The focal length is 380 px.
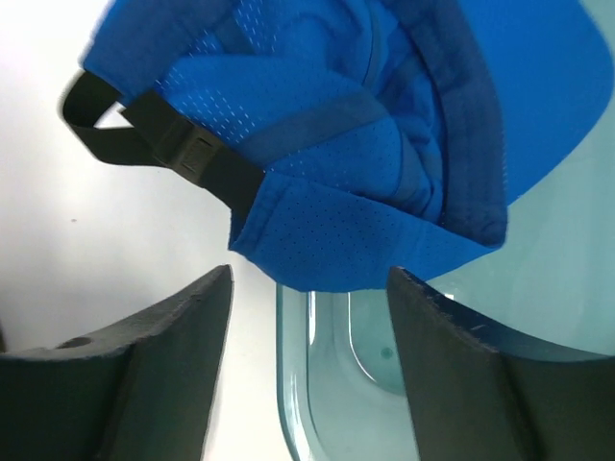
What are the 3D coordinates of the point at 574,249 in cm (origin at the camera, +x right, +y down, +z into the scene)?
(16.9, 1.1, 24.0)

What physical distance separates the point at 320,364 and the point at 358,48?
0.19 m

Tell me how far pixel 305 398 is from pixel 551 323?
0.17 m

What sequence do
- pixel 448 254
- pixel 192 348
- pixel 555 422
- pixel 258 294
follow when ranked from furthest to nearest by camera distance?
pixel 258 294 → pixel 448 254 → pixel 192 348 → pixel 555 422

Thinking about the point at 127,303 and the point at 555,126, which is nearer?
the point at 555,126

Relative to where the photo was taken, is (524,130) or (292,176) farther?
(524,130)

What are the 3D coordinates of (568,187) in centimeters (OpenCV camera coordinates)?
(16.5, -2.9, 23.8)

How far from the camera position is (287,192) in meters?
0.15

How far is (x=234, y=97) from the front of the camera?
0.520 ft

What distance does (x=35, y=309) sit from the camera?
258 millimetres

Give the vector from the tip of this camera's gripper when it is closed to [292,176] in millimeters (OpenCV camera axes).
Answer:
(-7, -40, 3)

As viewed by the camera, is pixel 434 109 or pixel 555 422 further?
pixel 434 109

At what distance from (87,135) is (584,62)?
27.4cm

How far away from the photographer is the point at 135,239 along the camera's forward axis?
0.25m

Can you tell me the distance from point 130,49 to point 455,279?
0.723 feet

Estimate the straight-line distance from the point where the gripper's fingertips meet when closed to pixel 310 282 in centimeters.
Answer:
1.5

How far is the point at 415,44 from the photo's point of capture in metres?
0.20

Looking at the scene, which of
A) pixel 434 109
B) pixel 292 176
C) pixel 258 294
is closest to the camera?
pixel 292 176

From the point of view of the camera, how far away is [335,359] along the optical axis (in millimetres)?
247

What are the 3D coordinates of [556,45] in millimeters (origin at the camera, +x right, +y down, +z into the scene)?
(146, -112, 222)

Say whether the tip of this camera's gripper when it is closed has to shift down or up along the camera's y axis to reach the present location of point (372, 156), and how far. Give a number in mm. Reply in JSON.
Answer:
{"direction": "up", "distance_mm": 49}

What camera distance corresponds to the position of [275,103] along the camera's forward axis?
157mm

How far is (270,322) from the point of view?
0.823 ft

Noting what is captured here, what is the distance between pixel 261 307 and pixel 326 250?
0.11 m

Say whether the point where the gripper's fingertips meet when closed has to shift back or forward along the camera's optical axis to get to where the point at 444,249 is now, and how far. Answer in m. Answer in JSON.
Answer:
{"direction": "forward", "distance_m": 0.025}

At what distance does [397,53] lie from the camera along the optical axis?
0.631ft

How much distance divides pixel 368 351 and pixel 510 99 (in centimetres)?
17.6
